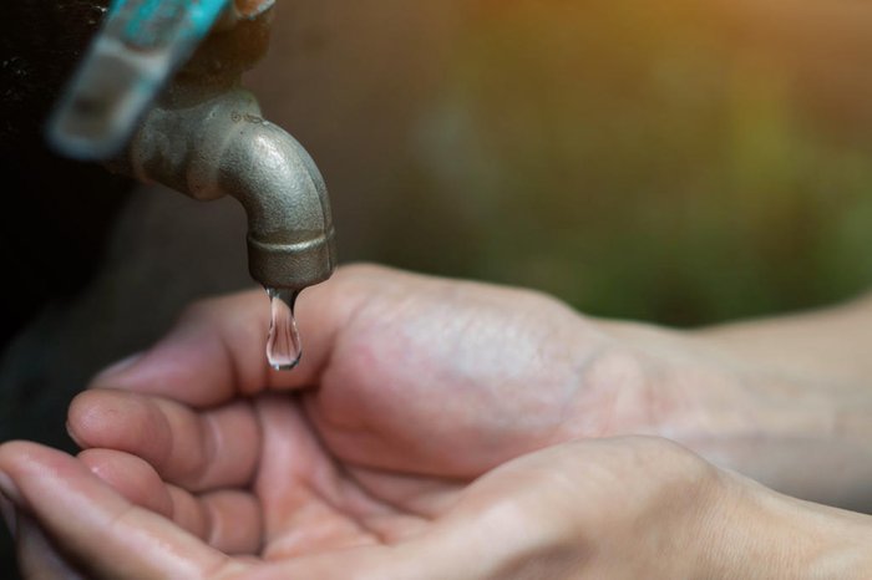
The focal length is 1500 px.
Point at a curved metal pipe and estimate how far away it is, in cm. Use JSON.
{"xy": [244, 174], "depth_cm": 32.6}
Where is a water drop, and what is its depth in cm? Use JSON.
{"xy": [283, 330], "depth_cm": 38.7}
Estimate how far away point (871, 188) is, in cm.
54.6
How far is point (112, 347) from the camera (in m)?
0.410
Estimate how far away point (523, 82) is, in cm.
52.2
